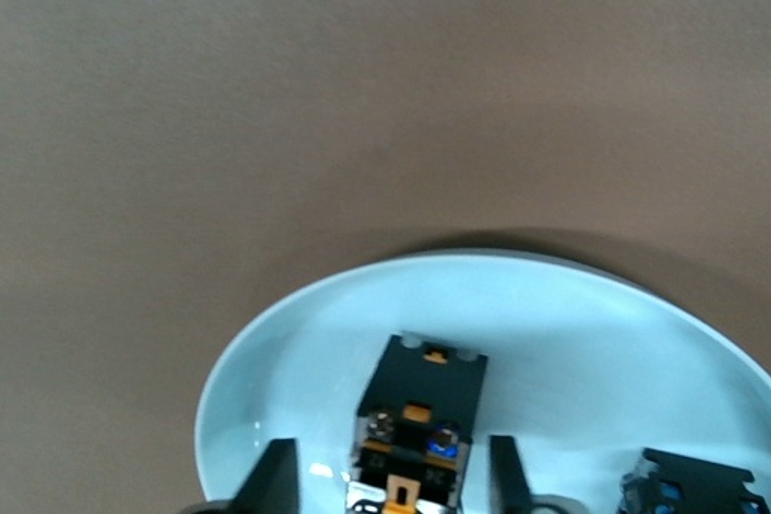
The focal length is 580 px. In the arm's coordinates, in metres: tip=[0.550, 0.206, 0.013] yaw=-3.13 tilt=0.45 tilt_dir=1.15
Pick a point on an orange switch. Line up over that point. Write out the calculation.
Orange switch: at (414, 468)
Spot straight below the gripper: (395, 466)
Gap right in the image ≈ 0.010 m
Gap up in the image ≈ 0.020 m
Image right, in the arm's axes = (cos(yaw), sin(yaw)) = (cos(-3.13), sin(-3.13)) = (-1.000, -0.012)
Image up, in the arm's axes = (-sin(yaw), cos(yaw)) = (0.012, -1.000)
Move = gap right × image right + gap up × image up = 0.010 × (-1.000, -0.012) + 0.020 × (0.012, -1.000) = (-0.010, -0.020) m
Target = tip + move = (0.550, 0.206) + (-0.010, -0.020) = (0.540, 0.186) m
Distance to move = √((-0.010)² + (-0.020)²) = 0.022 m
Lined up before the move (within 0.02 m)? 0.022 ≥ 0.02, so no
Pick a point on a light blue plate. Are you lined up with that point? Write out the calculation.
Light blue plate: at (577, 347)
Spot straight below the gripper: (395, 466)
Gap right in the image ≈ 0.047 m
Gap up in the image ≈ 0.034 m
Image right, in the arm's axes = (cos(yaw), sin(yaw)) = (cos(-3.13), sin(-3.13)) = (-1.000, -0.012)
Image up, in the arm's axes = (-sin(yaw), cos(yaw)) = (0.012, -1.000)
Move = gap right × image right + gap up × image up = 0.047 × (-1.000, -0.012) + 0.034 × (0.012, -1.000) = (-0.047, -0.035) m
Target = tip + move = (0.550, 0.206) + (-0.047, -0.035) = (0.503, 0.171) m
Distance to move = √((-0.047)² + (-0.035)²) = 0.059 m
Lined up (within 0.02 m)? 0.059 ≥ 0.02, so no
